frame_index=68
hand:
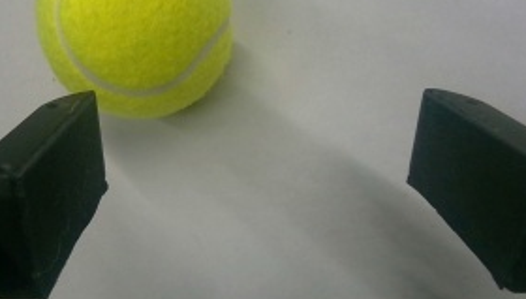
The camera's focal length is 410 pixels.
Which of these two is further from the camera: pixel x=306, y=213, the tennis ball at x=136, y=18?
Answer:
pixel x=306, y=213
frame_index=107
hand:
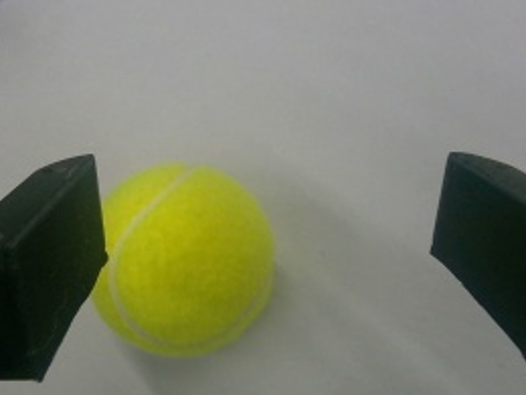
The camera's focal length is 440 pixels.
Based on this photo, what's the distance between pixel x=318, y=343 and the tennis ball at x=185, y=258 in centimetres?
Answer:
7.0
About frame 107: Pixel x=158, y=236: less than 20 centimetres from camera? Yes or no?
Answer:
Yes
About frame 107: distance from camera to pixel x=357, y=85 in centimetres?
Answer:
22.1
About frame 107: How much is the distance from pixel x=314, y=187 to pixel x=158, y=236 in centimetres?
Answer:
9.1
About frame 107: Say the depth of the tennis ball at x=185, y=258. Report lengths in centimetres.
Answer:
12.6
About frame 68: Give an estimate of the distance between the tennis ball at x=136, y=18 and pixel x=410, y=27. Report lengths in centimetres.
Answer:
9.8
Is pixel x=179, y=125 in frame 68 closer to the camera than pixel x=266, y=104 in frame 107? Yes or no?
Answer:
Yes
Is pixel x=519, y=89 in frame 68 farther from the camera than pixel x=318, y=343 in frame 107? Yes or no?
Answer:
No
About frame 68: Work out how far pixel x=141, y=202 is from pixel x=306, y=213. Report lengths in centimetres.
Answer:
6.0
